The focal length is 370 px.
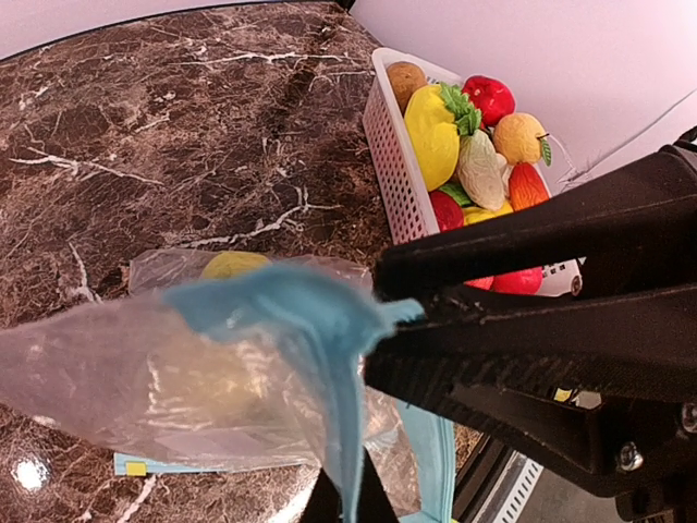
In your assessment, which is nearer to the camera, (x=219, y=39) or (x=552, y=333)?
(x=552, y=333)

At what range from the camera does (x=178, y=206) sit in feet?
1.080

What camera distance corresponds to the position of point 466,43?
601mm

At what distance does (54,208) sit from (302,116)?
0.312 metres

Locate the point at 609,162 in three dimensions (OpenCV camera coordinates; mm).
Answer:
(483, -179, 530)

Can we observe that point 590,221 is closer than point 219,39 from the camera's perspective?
Yes

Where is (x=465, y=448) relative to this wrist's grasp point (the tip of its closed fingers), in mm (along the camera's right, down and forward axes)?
(138, 151, 271)

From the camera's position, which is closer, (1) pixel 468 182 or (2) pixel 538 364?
(2) pixel 538 364

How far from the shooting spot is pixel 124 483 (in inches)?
8.52

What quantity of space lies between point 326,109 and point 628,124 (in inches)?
20.20

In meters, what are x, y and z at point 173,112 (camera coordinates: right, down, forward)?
(-0.184, -0.167, 0.366)

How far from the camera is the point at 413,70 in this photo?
1.334 ft

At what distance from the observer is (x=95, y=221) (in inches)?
11.19

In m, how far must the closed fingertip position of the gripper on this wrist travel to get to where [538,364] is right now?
0.061

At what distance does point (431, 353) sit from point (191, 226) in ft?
1.009

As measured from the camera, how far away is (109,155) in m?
0.313

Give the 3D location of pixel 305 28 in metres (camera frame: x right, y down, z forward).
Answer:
(-0.057, -0.398, 0.549)

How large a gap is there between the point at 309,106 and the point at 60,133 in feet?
1.020

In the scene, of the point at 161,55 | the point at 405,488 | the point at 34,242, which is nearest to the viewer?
the point at 34,242

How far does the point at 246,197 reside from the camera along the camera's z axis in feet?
1.206

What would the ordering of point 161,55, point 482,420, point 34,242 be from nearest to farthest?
1. point 482,420
2. point 34,242
3. point 161,55

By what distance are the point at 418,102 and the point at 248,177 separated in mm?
193

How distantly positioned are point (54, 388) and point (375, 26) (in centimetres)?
84.0

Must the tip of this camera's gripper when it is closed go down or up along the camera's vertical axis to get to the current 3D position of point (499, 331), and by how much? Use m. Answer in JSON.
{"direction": "up", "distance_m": 0.042}

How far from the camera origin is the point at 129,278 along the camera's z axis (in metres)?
0.279

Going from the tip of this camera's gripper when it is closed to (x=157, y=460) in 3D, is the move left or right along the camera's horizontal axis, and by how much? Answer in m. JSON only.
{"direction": "left", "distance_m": 0.137}

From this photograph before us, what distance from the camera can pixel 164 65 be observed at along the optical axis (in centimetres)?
38.7
